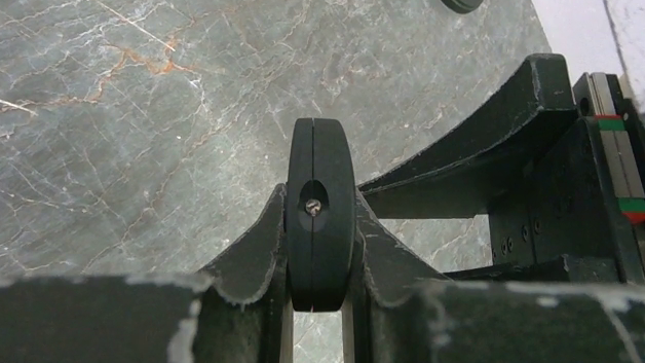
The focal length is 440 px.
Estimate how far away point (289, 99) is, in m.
0.335
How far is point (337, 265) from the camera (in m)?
0.082
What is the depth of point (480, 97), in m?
0.522
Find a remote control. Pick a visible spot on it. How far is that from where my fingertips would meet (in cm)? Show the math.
Where the fingertips would meet: pixel (320, 197), depth ≈ 14.9 cm
Remote control: pixel (320, 154), depth ≈ 8.7 cm
Ahead = object depth − fingertip depth = 8.7 − 14.9 = -6.2 cm
Right of the fingertips ≈ 0.1 cm
Down from the fingertips ≈ -1.7 cm
Total distance = √(ahead² + right² + down²) = √((-6.2)² + 0.1² + (-1.7)²) = 6.4 cm
